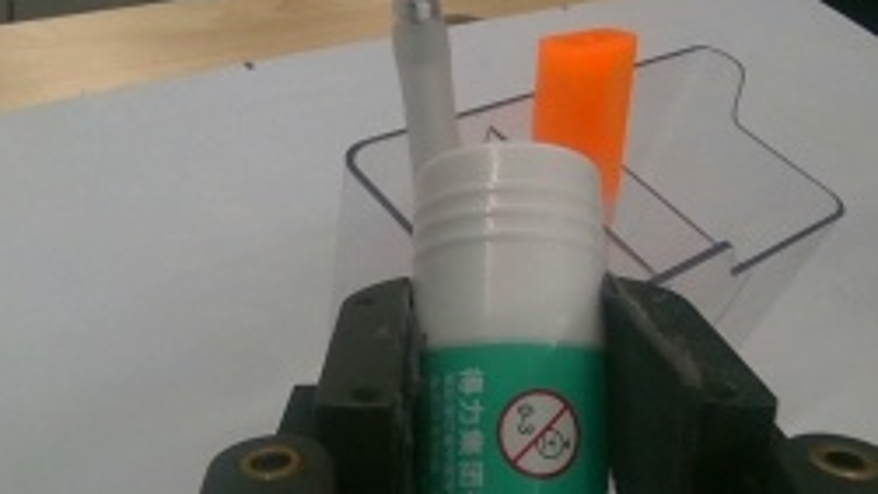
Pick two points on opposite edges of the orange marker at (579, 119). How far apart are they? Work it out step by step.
True size ≈ 2.2 cm
Edges: (532, 115), (626, 123)
Size in the image = √((626 - 532)² + (123 - 115)²) = 94 px
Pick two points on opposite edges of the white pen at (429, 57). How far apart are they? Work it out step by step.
True size ≈ 1.1 cm
Edges: (395, 63), (450, 54)
Size in the image = √((450 - 395)² + (63 - 54)²) = 56 px
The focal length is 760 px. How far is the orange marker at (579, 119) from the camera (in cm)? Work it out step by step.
Distance = focal length · true size / size in the image = 760 · 2.2 / 94 = 17.8 cm
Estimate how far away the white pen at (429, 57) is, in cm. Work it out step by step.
Distance = focal length · true size / size in the image = 760 · 1.1 / 56 = 14.9 cm
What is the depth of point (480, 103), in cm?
36.7
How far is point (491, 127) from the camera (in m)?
0.180
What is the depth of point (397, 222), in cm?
14.7
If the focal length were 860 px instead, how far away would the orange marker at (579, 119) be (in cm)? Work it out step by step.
Distance = focal length · true size / size in the image = 860 · 2.2 / 94 = 20.1 cm
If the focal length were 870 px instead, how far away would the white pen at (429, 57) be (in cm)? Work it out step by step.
Distance = focal length · true size / size in the image = 870 · 1.1 / 56 = 17.1 cm
